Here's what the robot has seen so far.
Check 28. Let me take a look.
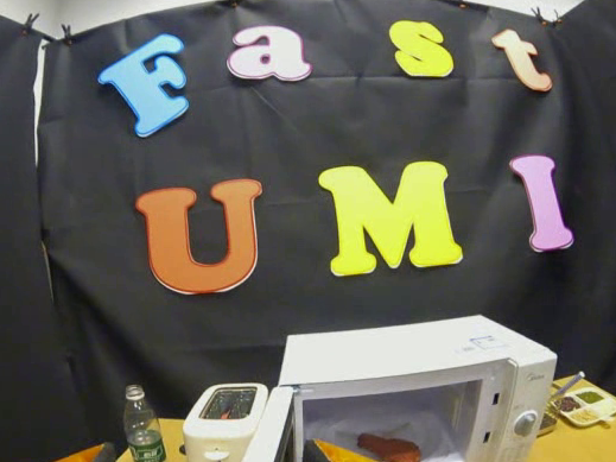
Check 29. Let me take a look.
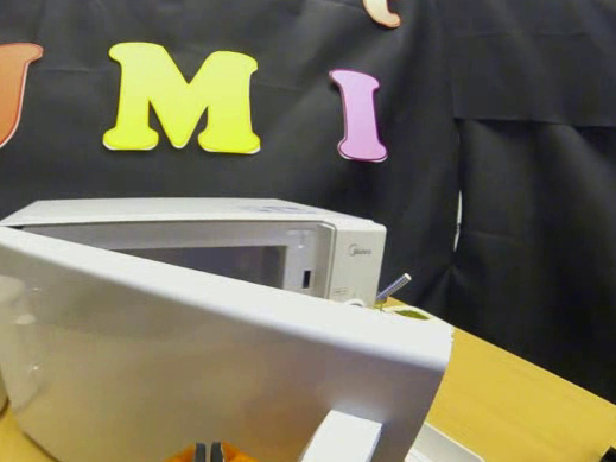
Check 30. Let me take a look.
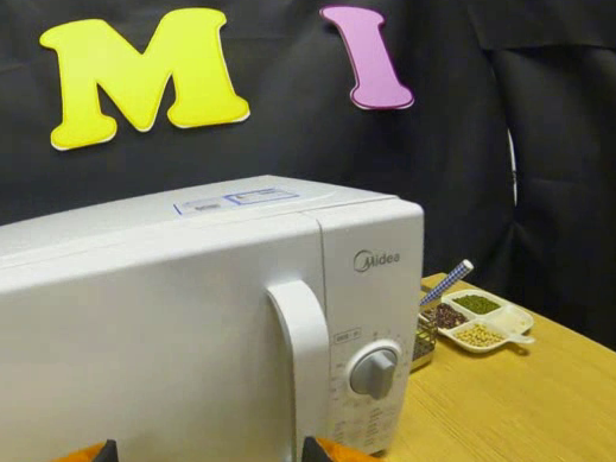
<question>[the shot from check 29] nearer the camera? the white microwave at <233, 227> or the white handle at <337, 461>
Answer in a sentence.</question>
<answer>From the camera's viewpoint, the closer of the white microwave at <233, 227> and the white handle at <337, 461> is the white handle.</answer>
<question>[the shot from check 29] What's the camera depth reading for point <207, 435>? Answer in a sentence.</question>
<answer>Seen from the camera, point <207, 435> lies at a depth of 14.1 centimetres.</answer>
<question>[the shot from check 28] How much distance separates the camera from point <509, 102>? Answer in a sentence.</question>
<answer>Point <509, 102> appears at a camera distance of 94.8 centimetres.</answer>
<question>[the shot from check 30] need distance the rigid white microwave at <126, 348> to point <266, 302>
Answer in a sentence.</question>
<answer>The distance separating the rigid white microwave at <126, 348> and point <266, 302> is roughly 7.4 centimetres.</answer>
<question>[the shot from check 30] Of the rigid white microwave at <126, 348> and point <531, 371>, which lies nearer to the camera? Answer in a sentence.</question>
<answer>Between point <531, 371> and the rigid white microwave at <126, 348>, the nearer to the camera turns out to be the rigid white microwave at <126, 348>.</answer>
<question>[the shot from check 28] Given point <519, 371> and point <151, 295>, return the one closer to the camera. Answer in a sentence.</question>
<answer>Looking at point <519, 371> and point <151, 295>, what sits nearer the lens is point <519, 371>.</answer>
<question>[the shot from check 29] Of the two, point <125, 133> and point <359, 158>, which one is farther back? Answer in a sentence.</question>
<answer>Depth comparison of point <125, 133> and point <359, 158>: the farther is point <359, 158>.</answer>
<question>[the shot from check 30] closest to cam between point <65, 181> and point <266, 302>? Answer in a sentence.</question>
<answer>In the comparison between point <65, 181> and point <266, 302>, the closer to the camera is point <266, 302>.</answer>
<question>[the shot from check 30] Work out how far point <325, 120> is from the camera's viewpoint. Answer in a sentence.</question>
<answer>The range from the camera to point <325, 120> is 70.3 centimetres.</answer>
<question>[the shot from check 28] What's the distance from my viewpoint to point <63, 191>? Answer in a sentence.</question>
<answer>From the lens, point <63, 191> is about 77.2 centimetres away.</answer>
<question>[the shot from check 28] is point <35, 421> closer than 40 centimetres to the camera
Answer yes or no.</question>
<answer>No.</answer>
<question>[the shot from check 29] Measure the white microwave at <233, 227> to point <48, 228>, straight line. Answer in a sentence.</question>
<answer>Point <48, 228> lies at a distance from the white microwave at <233, 227> of about 16.4 centimetres.</answer>
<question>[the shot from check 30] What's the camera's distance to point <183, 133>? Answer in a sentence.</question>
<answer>The range from the camera to point <183, 133> is 59.2 centimetres.</answer>
